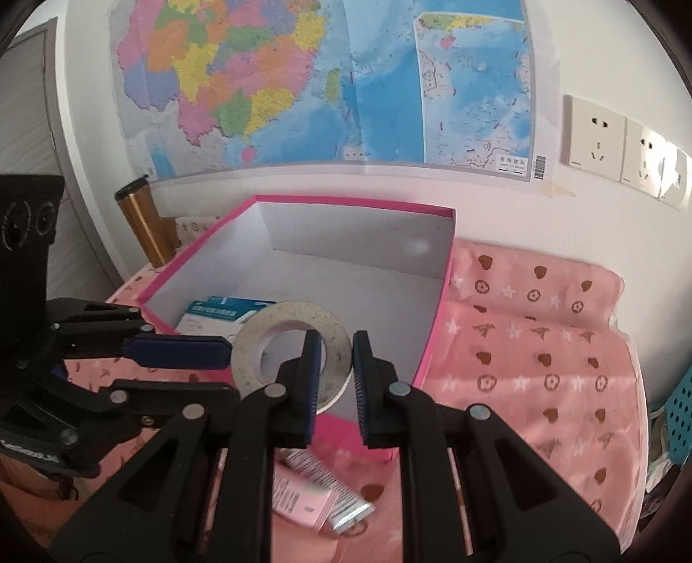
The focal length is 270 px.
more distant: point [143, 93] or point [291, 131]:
point [143, 93]
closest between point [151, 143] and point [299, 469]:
point [299, 469]
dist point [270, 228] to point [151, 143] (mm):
428
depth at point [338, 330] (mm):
125
